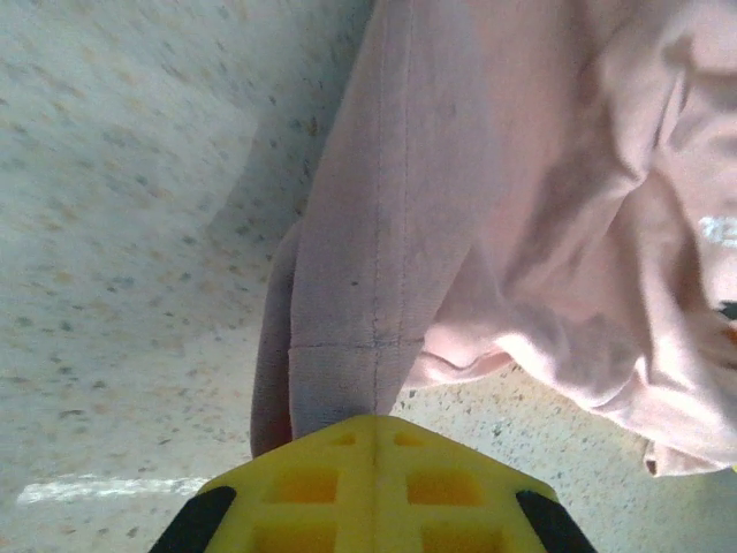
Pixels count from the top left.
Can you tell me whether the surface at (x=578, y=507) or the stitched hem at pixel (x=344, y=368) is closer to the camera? The stitched hem at pixel (x=344, y=368) is the nearer one.
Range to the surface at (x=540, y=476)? 25.0 cm, roughly.
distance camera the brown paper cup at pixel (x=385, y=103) I don't see any brown paper cup in this image.
